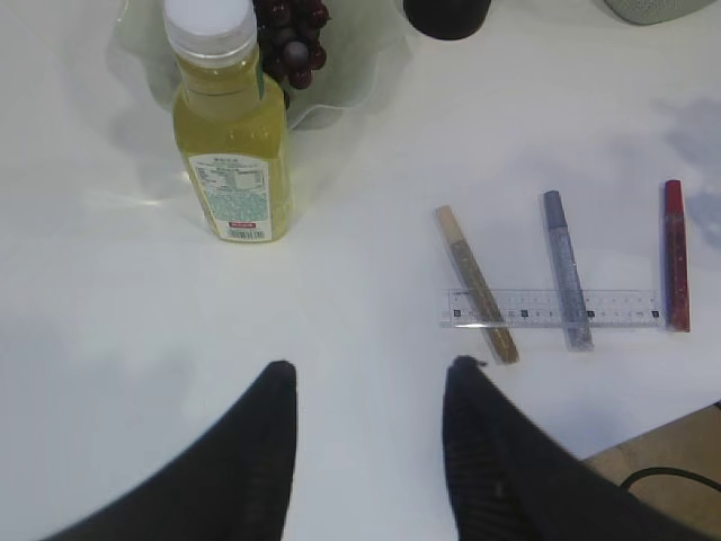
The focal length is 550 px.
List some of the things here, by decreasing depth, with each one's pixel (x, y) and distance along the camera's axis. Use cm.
1. white bowl: [357, 32]; 47.2 cm
2. dark red pen: [675, 234]; 44.8 cm
3. clear plastic ruler: [518, 308]; 41.7 cm
4. gray pen: [575, 313]; 41.4 cm
5. purple grape bunch: [288, 30]; 40.7 cm
6. brown pen: [500, 338]; 40.1 cm
7. yellow juice bottle: [230, 121]; 29.1 cm

